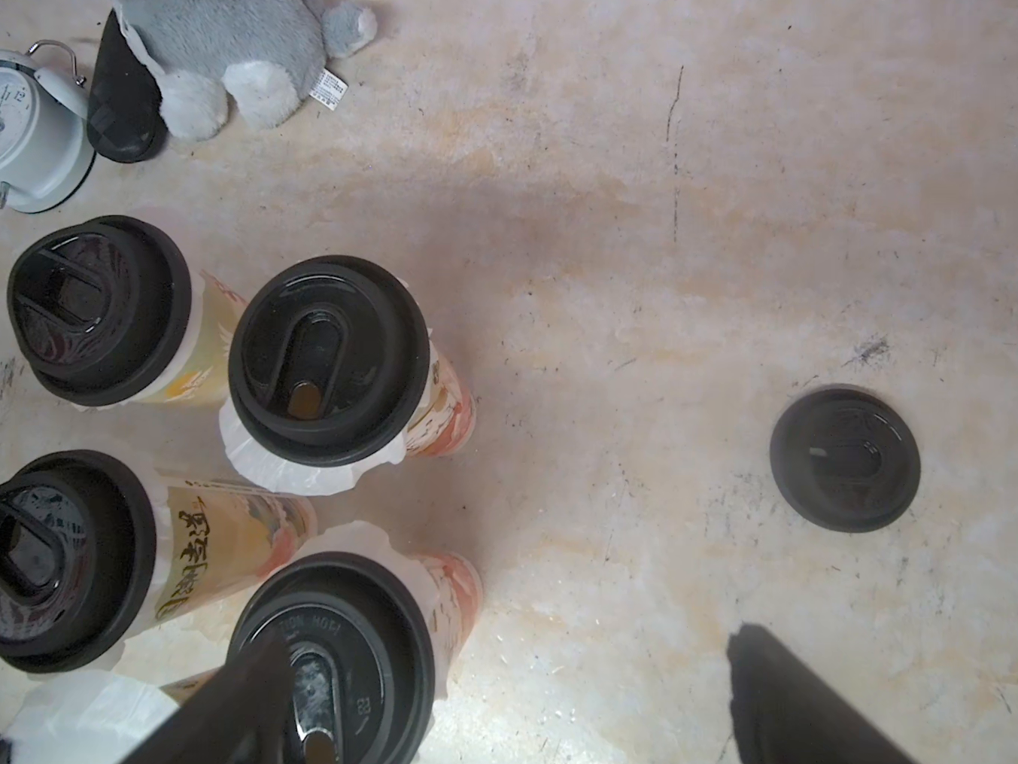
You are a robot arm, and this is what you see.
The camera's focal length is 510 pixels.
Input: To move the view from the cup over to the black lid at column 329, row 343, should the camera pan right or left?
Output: right
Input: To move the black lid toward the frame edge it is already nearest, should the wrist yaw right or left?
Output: right
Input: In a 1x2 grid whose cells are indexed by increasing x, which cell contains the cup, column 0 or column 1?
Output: column 0
